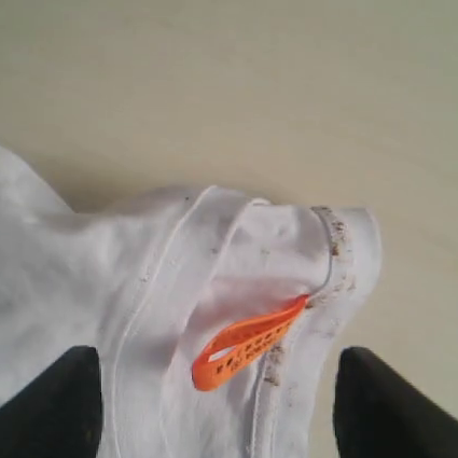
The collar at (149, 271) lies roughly 6.7 cm from the fingertips.
